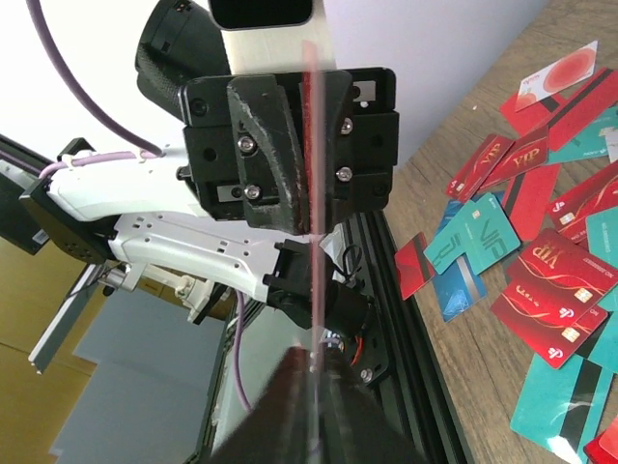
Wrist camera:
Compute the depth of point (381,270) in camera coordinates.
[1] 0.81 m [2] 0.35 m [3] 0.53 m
3
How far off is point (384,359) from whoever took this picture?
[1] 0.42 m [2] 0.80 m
1
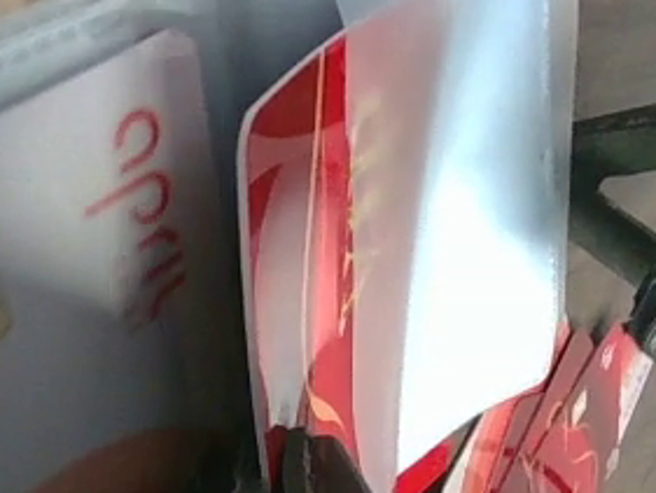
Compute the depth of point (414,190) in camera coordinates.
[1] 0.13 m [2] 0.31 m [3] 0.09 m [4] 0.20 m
1
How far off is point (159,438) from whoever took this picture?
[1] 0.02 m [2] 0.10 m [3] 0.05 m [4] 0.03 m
2
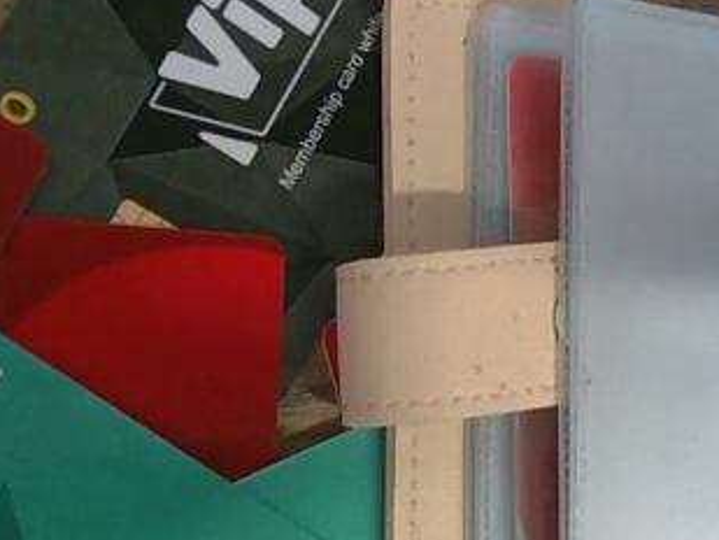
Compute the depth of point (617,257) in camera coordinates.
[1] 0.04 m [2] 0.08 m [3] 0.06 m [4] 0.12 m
4
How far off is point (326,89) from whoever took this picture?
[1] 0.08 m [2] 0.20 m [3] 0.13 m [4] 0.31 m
3
